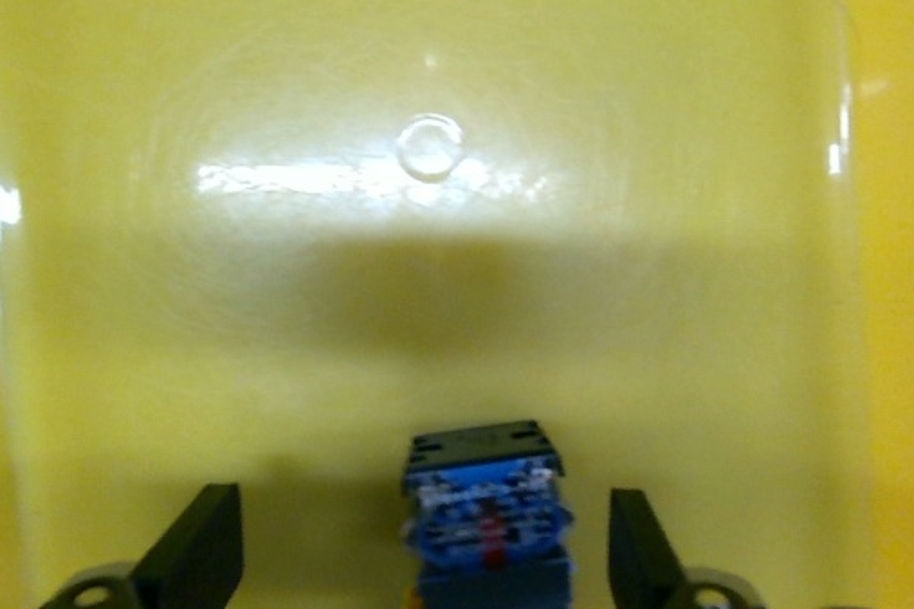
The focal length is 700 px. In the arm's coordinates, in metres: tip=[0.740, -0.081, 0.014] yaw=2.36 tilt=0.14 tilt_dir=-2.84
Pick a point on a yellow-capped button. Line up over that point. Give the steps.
Yellow-capped button: at (487, 536)
Where the gripper would land: (430, 512)
Gap right in the picture ≈ 0.012 m
Gap up in the picture ≈ 0.001 m
Picture right, in the arm's axes = (cos(yaw), sin(yaw)) = (cos(2.36), sin(2.36)) = (-0.710, 0.704)
Picture up, in the arm's axes = (-sin(yaw), cos(yaw)) = (-0.704, -0.710)
Move = gap right × picture right + gap up × picture up = 0.012 × (-0.710, 0.704) + 0.001 × (-0.704, -0.710) = (-0.009, 0.008) m
New position = tip + move = (0.740, -0.081) + (-0.009, 0.008) = (0.731, -0.073) m
Distance to move = √((-0.009)² + 0.008²) = 0.012 m
Lined up to begin with (within 0.02 m)? 0.012 < 0.02, so yes
